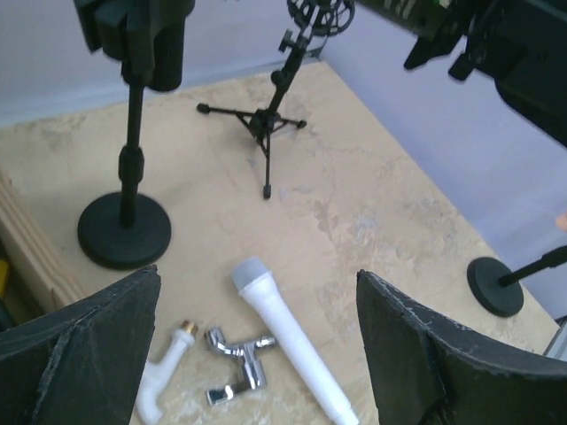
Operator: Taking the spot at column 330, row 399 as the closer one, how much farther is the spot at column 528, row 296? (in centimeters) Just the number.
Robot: 26.3
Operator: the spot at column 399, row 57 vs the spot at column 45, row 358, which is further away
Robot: spot at column 399, row 57
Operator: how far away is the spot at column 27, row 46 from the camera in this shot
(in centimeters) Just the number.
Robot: 46.3
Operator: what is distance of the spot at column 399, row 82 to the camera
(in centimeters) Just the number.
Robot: 77.7
